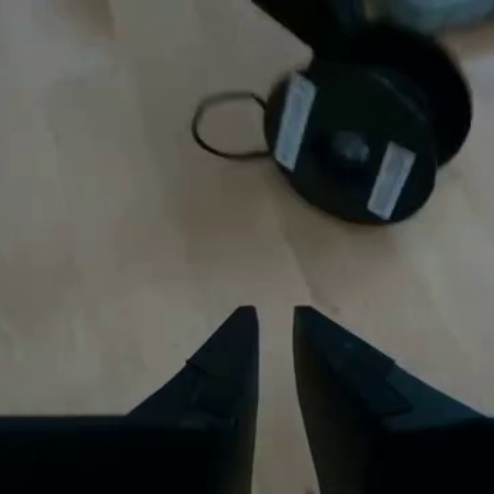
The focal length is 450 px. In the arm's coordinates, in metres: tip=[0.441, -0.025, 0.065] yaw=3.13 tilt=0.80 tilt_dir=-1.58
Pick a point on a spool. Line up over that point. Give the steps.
Spool: pixel (360, 131)
Where the gripper would land: (258, 372)
Gap right in the picture ≈ 0.034 m
Gap up in the picture ≈ 0.074 m
Picture right, in the arm's axes = (cos(yaw), sin(yaw)) = (cos(3.13), sin(3.13)) = (-1.000, 0.012)
Picture up, in the arm's axes = (-sin(yaw), cos(yaw)) = (-0.012, -1.000)
Move = gap right × picture right + gap up × picture up = 0.034 × (-1.000, 0.012) + 0.074 × (-0.012, -1.000) = (-0.035, -0.074) m
Target = tip + move = (0.441, -0.025) + (-0.035, -0.074) = (0.406, -0.099) m
Length of the move = √((-0.035)² + (-0.074)²) = 0.082 m
Lined up before moving (within 0.02 m)? 0.082 ≥ 0.02, so no
